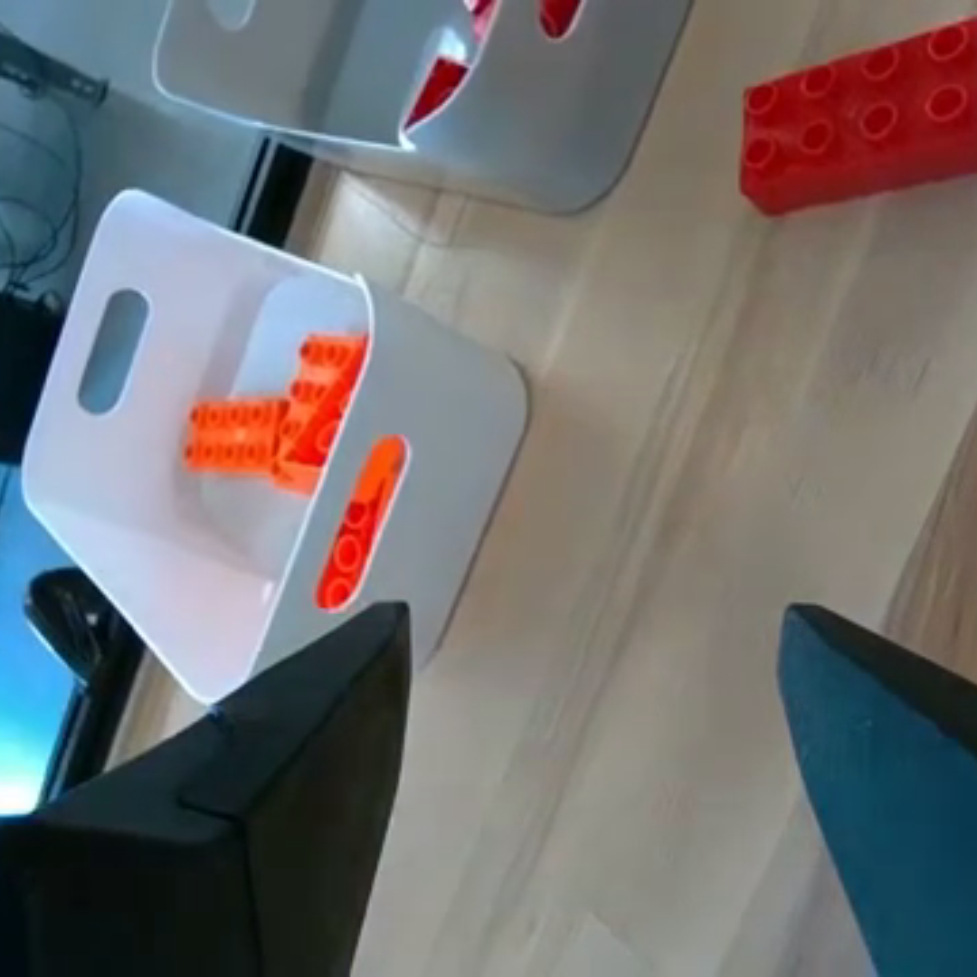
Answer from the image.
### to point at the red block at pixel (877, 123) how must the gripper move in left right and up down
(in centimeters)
right: 7.7 / up: 6.9

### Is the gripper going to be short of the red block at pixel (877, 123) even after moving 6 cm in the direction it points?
Yep

